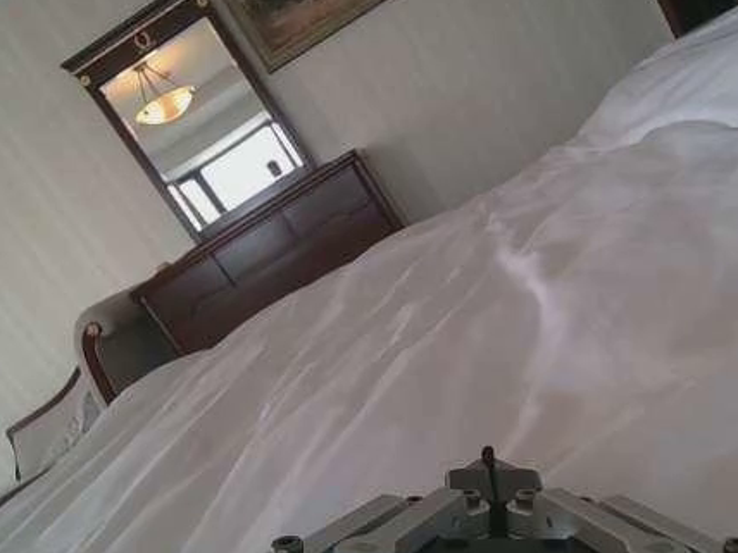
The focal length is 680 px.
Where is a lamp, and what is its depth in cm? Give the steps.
Position in the image: (171, 104)
Endpoints: (143, 123), (168, 75)
Apparent size = sqrt((168 - 143)^2 + (123 - 75)^2) = 54 px
Actual size: about 24.7 cm
Distance = focal length * actual size / apparent size = 680 * 24.7 / 54 = 311.0 cm
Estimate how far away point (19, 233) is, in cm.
323.1
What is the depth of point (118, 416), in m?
1.23
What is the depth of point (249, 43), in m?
3.09
